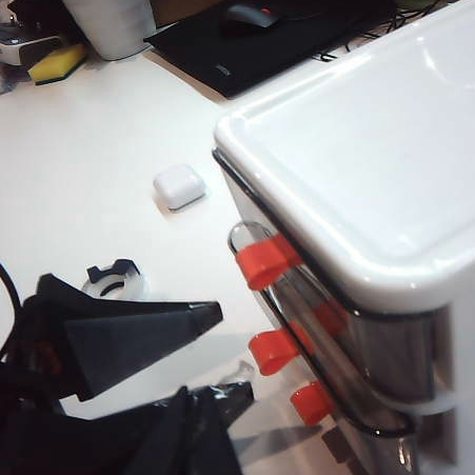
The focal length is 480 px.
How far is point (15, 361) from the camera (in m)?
0.21
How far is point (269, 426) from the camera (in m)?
0.26
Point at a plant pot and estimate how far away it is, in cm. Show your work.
Pixel: (111, 8)
Opposite edges: (81, 28), (150, 4)
Size in pixels = sqrt((150 - 81)^2 + (28 - 4)^2) = 73 px
Actual size ≈ 13.3 cm
Distance = focal length * actual size / size in pixels = 480 * 13.3 / 73 = 87.5 cm
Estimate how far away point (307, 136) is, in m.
0.18
